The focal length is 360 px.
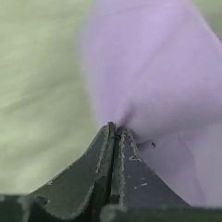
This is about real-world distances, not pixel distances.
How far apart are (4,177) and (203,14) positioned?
0.921 feet

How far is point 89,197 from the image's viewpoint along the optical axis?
3.15 inches

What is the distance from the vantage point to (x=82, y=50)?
16.30 inches

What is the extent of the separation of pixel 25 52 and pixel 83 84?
0.274ft

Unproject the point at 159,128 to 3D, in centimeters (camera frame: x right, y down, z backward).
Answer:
(2.7, 0.9, -19.8)

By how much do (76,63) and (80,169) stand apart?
0.320 m

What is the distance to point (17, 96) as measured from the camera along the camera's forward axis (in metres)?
0.407

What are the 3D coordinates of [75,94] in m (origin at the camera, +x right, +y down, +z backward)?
(-0.038, -0.018, -0.398)

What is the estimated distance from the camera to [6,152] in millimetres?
388

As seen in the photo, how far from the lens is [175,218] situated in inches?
1.30

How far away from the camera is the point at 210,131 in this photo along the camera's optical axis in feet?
1.170

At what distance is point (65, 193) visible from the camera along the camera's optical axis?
0.083 meters

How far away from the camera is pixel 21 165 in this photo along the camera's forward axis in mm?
381

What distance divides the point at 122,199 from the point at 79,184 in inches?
0.54
